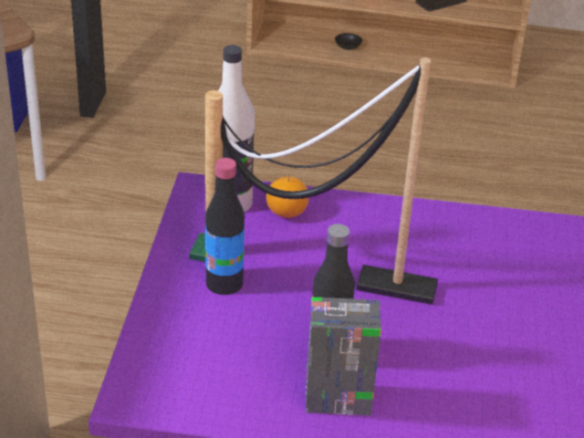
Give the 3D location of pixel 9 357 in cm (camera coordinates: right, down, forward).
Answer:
(-53.9, 26.4, 225.9)

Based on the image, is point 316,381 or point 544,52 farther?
point 544,52

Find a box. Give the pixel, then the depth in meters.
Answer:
[342, 356], 1.605 meters

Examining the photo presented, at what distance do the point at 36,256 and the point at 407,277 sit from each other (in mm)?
1473

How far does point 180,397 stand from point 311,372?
201 millimetres

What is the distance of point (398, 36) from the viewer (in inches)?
161.39

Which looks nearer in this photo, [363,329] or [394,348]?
[363,329]

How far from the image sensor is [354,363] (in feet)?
5.291

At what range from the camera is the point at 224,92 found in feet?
6.270

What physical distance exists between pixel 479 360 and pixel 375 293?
206 mm

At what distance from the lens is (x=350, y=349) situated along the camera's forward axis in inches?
62.84

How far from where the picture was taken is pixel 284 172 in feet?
11.325

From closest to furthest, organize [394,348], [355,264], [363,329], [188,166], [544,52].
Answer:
[363,329] → [394,348] → [355,264] → [188,166] → [544,52]

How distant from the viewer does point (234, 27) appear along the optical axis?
4134 mm

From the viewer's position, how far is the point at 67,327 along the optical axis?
113.77 inches

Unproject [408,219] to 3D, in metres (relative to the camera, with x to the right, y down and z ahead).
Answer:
(0.177, 0.001, 1.806)

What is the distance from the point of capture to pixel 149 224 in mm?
3226

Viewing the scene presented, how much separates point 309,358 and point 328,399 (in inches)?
3.27
